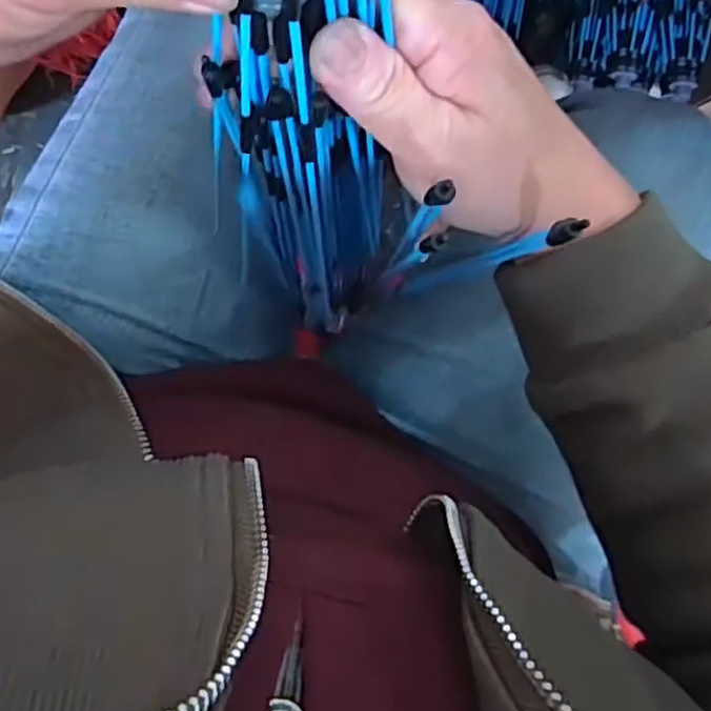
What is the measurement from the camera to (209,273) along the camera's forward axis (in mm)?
381

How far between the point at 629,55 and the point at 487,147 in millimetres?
585

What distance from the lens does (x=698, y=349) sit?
0.24 m

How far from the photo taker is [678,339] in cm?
24.0

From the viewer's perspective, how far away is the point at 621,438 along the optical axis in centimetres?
25.7

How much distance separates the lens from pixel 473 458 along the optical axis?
1.308 ft

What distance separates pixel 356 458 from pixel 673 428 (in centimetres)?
11.7

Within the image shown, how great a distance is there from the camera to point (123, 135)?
0.36 m

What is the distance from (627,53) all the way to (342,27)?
60.3cm

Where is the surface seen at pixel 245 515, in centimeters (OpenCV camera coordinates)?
(-2.7, 3.5, 19.4)

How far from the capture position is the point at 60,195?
36.5cm

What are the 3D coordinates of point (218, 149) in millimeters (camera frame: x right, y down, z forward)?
(-69, -107, 365)

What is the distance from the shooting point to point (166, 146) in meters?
0.36

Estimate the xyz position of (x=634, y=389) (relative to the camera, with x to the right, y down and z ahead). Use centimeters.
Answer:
(8.7, 0.7, 24.5)

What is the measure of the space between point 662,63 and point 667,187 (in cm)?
39.9

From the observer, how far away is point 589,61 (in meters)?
0.72
